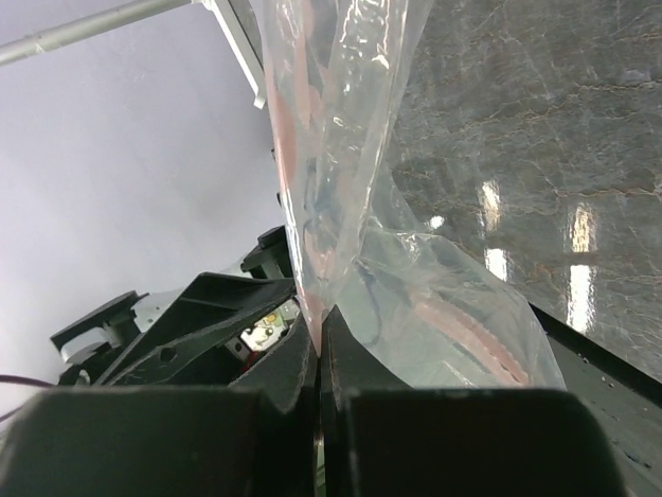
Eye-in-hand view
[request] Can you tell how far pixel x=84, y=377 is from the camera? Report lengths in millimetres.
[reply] 341 mm
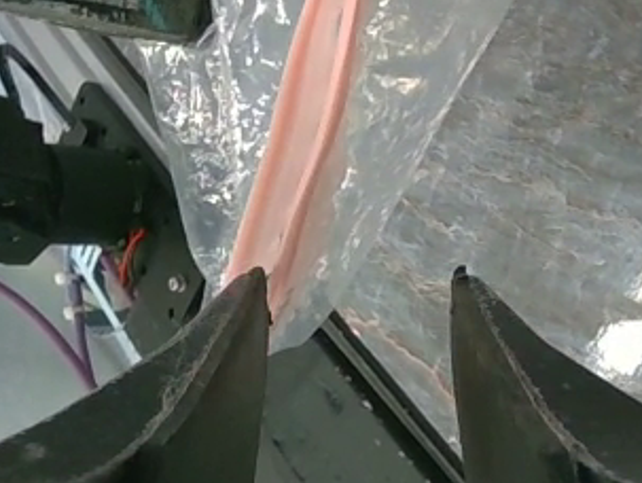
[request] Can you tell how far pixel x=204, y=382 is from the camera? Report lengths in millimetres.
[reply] 97 mm
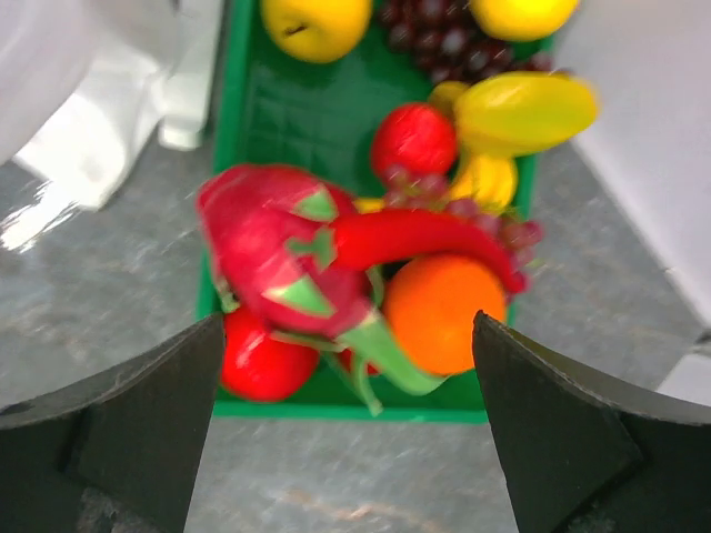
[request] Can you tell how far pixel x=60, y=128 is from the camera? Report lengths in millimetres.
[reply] 307 mm
